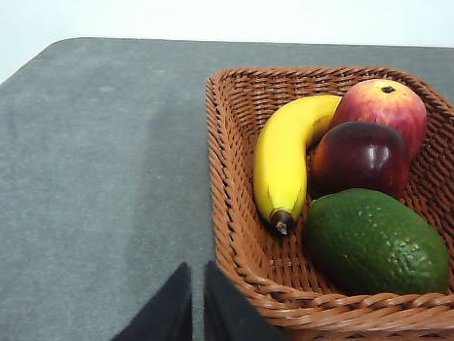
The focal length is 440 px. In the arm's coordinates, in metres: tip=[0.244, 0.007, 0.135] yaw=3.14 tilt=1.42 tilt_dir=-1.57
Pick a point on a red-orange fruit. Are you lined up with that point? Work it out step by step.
Red-orange fruit: pixel (381, 105)
Where the gripper would land if it went straight down: below the picture
Gap right in the picture ≈ 0.135 m
Gap up in the picture ≈ 0.217 m
Picture right, in the arm's axes = (cos(yaw), sin(yaw)) = (cos(3.14), sin(3.14)) = (-1.000, 0.002)
Picture up, in the arm's axes = (-sin(yaw), cos(yaw)) = (-0.002, -1.000)
Move = gap right × picture right + gap up × picture up = 0.135 × (-1.000, 0.002) + 0.217 × (-0.002, -1.000) = (-0.135, -0.217) m
Target = tip + move = (0.244, 0.007) + (-0.135, -0.217) = (0.109, -0.210) m
Length of the move = √((-0.135)² + (-0.217)²) = 0.256 m
Lined up (within 0.02 m)? 0.256 ≥ 0.02, so no
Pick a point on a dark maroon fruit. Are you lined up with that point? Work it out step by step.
Dark maroon fruit: pixel (359, 157)
Where the gripper would land if it went straight down: below the picture
Gap right in the picture ≈ 0.105 m
Gap up in the picture ≈ 0.163 m
Picture right, in the arm's axes = (cos(yaw), sin(yaw)) = (cos(3.14), sin(3.14)) = (-1.000, 0.002)
Picture up, in the arm's axes = (-sin(yaw), cos(yaw)) = (-0.002, -1.000)
Move = gap right × picture right + gap up × picture up = 0.105 × (-1.000, 0.002) + 0.163 × (-0.002, -1.000) = (-0.105, -0.163) m
Target = tip + move = (0.244, 0.007) + (-0.105, -0.163) = (0.139, -0.156) m
Length of the move = √((-0.105)² + (-0.163)²) = 0.194 m
Lined up (within 0.02 m)? 0.194 ≥ 0.02, so no
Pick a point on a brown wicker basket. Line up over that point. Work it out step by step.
Brown wicker basket: pixel (222, 188)
Where the gripper would land if it went straight down: below the picture
Gap right in the picture ≈ 0.014 m
Gap up in the picture ≈ 0.127 m
Picture right, in the arm's axes = (cos(yaw), sin(yaw)) = (cos(3.14), sin(3.14)) = (-1.000, 0.002)
Picture up, in the arm's axes = (-sin(yaw), cos(yaw)) = (-0.002, -1.000)
Move = gap right × picture right + gap up × picture up = 0.014 × (-1.000, 0.002) + 0.127 × (-0.002, -1.000) = (-0.014, -0.127) m
Target = tip + move = (0.244, 0.007) + (-0.014, -0.127) = (0.230, -0.120) m
Length of the move = √((-0.014)² + (-0.127)²) = 0.128 m
Lined up before the move (within 0.02 m)? 0.128 ≥ 0.02, so no
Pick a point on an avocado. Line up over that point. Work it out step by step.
Avocado: pixel (376, 242)
Where the gripper would land if it went straight down: below the picture
Gap right in the picture ≈ 0.091 m
Gap up in the picture ≈ 0.088 m
Picture right, in the arm's axes = (cos(yaw), sin(yaw)) = (cos(3.14), sin(3.14)) = (-1.000, 0.002)
Picture up, in the arm's axes = (-sin(yaw), cos(yaw)) = (-0.002, -1.000)
Move = gap right × picture right + gap up × picture up = 0.091 × (-1.000, 0.002) + 0.088 × (-0.002, -1.000) = (-0.091, -0.088) m
Target = tip + move = (0.244, 0.007) + (-0.091, -0.088) = (0.153, -0.081) m
Length of the move = √((-0.091)² + (-0.088)²) = 0.127 m
Lined up before the move (within 0.02 m)? 0.127 ≥ 0.02, so no
